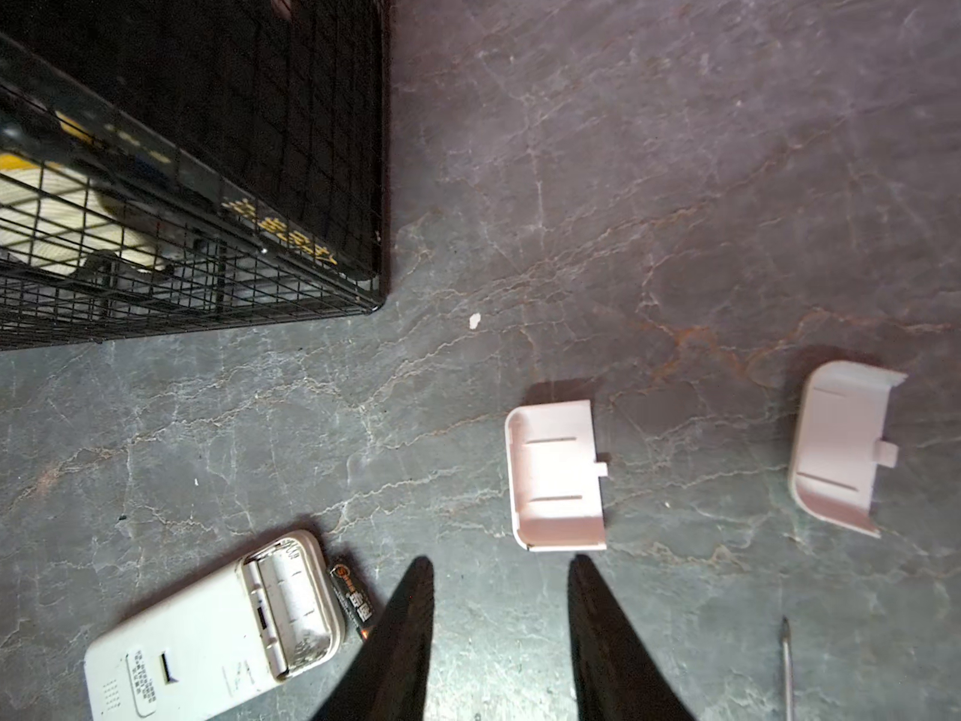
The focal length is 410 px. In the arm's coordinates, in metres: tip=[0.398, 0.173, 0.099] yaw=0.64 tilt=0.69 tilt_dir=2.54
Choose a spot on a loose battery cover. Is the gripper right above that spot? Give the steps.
Loose battery cover: pixel (554, 478)
Where the gripper would land: (539, 511)
Error right in the image ~ 0.006 m
Error up in the image ~ 0.013 m
Image right, in the arm's axes = (cos(yaw), sin(yaw)) = (cos(0.64), sin(0.64)) = (0.802, 0.597)
Image up, in the arm's axes = (-sin(yaw), cos(yaw)) = (-0.597, 0.802)
Move = error right * image right + error up * image up = 0.006 * (0.802, 0.597) + 0.013 * (-0.597, 0.802) = (-0.003, 0.014) m
New position = tip + move = (0.398, 0.173) + (-0.003, 0.014) = (0.395, 0.187) m
Length of the move = sqrt((-0.003)**2 + 0.014**2) = 0.014 m
Lined up (within 0.02 m)? 0.014 < 0.02, so yes
